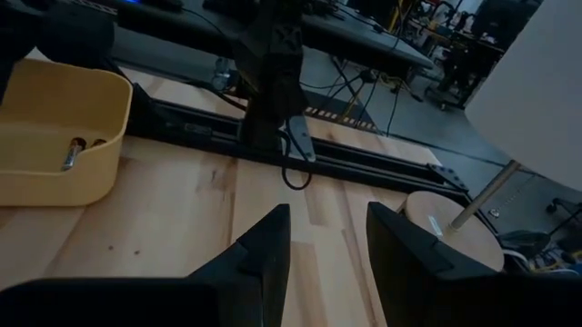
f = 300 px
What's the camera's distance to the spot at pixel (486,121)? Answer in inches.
11.8

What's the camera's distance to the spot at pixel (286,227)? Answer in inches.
3.5

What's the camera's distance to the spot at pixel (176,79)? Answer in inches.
20.9

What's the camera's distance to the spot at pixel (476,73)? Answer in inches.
163.7

